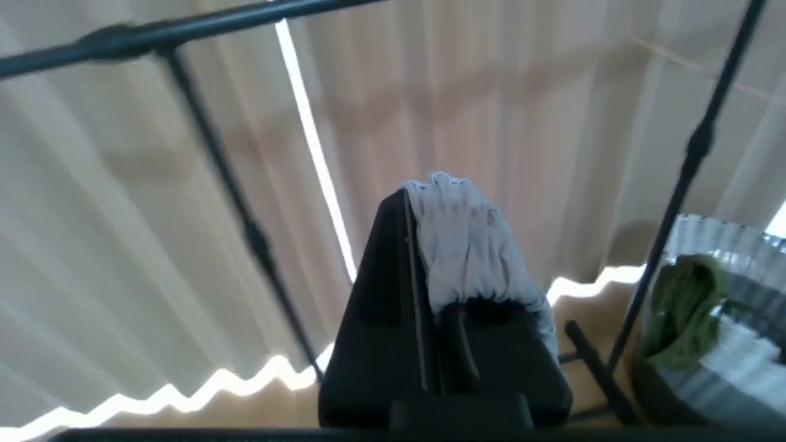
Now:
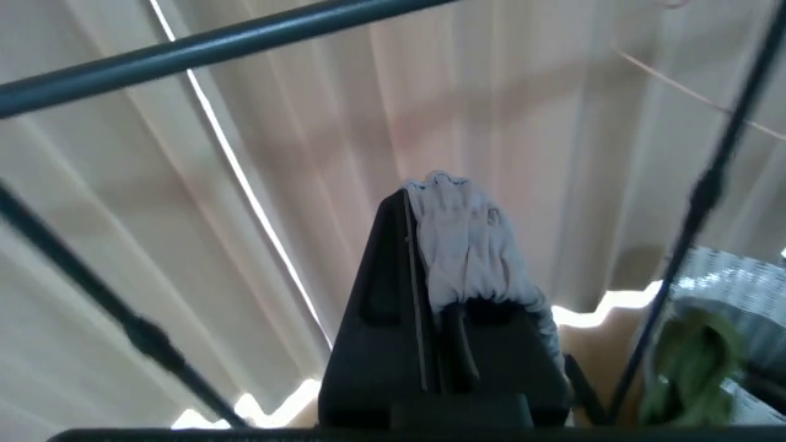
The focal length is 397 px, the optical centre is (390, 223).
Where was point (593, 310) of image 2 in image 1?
[593, 281]
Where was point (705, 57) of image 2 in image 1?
[695, 50]
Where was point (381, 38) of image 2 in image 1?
[436, 19]
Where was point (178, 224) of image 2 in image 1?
[247, 175]
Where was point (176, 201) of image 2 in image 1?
[247, 155]
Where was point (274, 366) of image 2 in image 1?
[306, 324]
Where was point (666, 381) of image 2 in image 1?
[662, 312]
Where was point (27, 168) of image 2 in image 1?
[135, 114]
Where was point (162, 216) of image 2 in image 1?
[235, 167]
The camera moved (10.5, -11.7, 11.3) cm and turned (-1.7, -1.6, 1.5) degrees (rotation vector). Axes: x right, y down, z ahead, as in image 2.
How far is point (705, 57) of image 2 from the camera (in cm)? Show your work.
Match in image 1: (695, 50)
Lens distortion: small
Corrected for the turn = (695, 50) rotated by (1.7, 1.6, -1.5) degrees = (713, 23)
Disparity in y = 23 − 57 = -34 px
Pixels from centre = 23 − 223 = -200 px
Depth = (focal length × move down − pixels from centre × move ahead) / disparity = (397 × (-11.7) − (-200) × 11.3) / (-34) = (-4644.9 − (-2260)) / (-34) = -2384.9 / (-34) = 70.1 cm
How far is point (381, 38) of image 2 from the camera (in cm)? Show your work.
Match in image 1: (436, 19)
Lens distortion: small
Corrected for the turn = (436, 19) rotated by (1.7, 1.6, -1.5) degrees = (442, 2)
Disparity in x = 442 − 381 = 61 px
Pixels from centre = 442 − 390 = 52 px
Depth = (focal length × move right − pixels from centre × move ahead) / disparity = (397 × 10.5 − 52 × 11.3) / 61 = (4168.5 − 587.6) / 61 = 3580.9 / 61 = 58.7 cm
